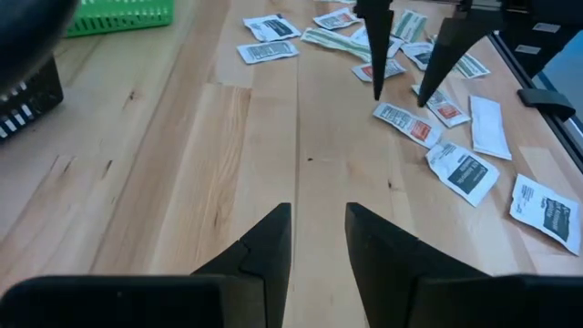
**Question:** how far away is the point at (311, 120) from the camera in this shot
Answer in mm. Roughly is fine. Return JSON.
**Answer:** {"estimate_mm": 271}

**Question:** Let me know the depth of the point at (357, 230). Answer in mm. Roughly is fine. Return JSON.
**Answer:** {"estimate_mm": 91}

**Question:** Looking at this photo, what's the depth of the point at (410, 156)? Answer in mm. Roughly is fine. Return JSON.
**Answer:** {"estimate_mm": 261}

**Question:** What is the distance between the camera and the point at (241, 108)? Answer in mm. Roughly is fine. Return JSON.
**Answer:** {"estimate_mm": 268}

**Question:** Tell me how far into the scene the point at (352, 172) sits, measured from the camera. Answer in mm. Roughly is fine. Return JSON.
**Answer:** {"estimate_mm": 241}

